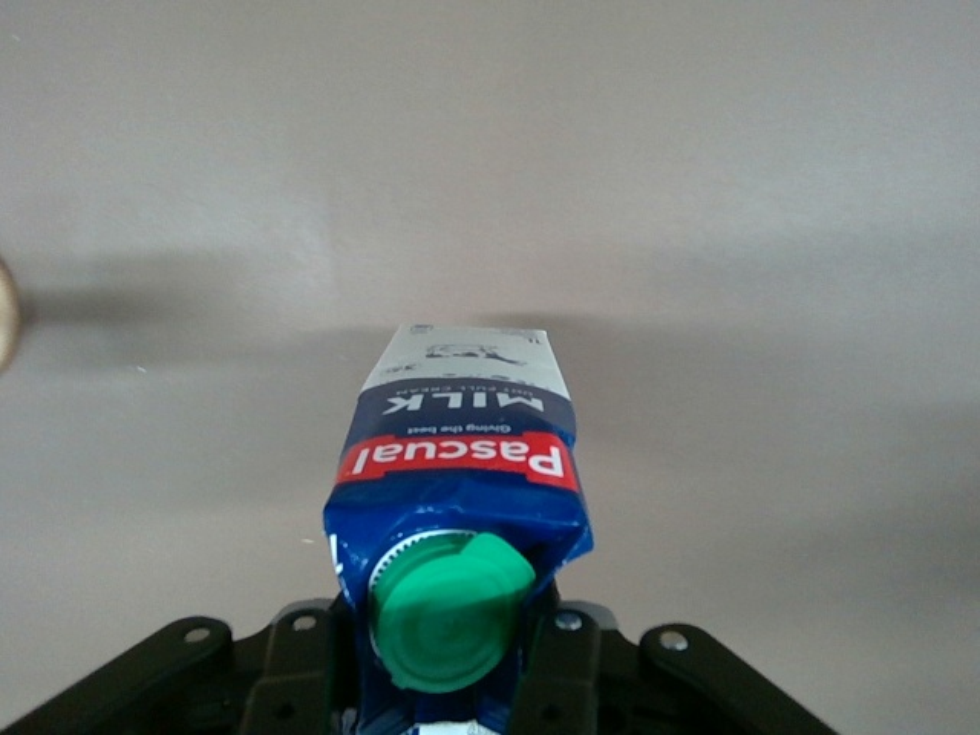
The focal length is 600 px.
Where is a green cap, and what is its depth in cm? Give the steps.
Pixel: (450, 593)
Opposite edges: (453, 533), (453, 689)
Span in pixels = 689 - 533 = 156 px
Physical span ~ 3.2 cm
Distance from the camera = focal length * physical span / span in pixels = 600 * 3.2 / 156 = 12.3 cm
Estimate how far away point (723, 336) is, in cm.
40.5
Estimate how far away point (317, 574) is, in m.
0.434
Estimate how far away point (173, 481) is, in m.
0.418
